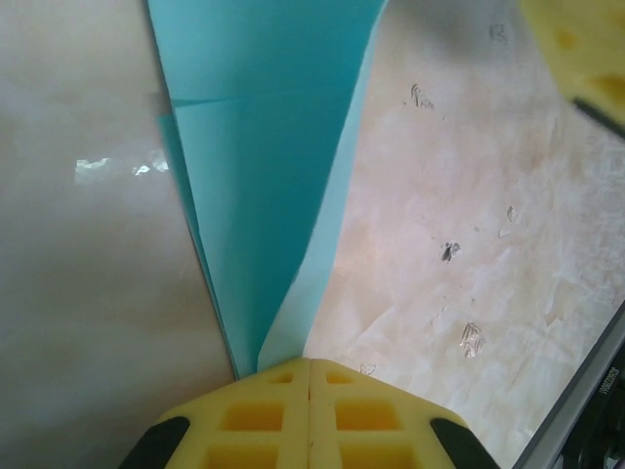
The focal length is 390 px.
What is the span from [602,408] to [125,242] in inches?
15.15

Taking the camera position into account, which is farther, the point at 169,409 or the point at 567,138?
the point at 567,138

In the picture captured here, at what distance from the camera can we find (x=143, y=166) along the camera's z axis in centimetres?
6.5

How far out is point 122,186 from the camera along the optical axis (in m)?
0.06

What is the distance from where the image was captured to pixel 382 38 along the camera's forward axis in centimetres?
9.8

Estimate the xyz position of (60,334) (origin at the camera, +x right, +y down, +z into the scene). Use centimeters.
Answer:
(-3.9, 1.5, 6.0)

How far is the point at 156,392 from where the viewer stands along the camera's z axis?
72mm

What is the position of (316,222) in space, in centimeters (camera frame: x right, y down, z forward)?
(0.3, -0.4, 9.1)

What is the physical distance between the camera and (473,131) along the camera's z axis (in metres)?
0.13

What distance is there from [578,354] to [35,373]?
32.5 cm

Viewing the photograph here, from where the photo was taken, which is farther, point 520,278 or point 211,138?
point 520,278

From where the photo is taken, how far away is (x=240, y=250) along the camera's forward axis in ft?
0.26

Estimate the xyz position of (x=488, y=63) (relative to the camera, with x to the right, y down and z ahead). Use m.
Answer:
(0.065, -0.062, 0.135)

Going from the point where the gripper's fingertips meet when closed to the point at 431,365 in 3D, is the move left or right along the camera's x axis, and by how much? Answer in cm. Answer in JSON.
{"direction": "right", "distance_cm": 4.4}

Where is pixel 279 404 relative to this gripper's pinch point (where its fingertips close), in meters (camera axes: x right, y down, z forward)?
(-0.006, -0.004, -0.023)

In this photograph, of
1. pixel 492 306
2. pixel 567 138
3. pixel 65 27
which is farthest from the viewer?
pixel 567 138

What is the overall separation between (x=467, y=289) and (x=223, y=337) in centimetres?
10.4

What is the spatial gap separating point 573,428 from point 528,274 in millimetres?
191

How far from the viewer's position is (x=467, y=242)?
142 mm

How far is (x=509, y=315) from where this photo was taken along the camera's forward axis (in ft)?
0.58

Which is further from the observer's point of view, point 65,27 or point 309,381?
point 309,381

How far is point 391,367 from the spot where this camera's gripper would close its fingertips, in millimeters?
38

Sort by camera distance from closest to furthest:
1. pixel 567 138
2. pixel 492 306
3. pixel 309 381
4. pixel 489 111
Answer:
pixel 309 381 → pixel 489 111 → pixel 492 306 → pixel 567 138

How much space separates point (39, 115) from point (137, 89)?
0.01m

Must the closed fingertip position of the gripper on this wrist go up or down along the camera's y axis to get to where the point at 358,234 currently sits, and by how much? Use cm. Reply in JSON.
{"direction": "up", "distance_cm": 3.5}

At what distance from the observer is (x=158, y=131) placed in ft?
0.21

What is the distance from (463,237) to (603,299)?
0.24 meters
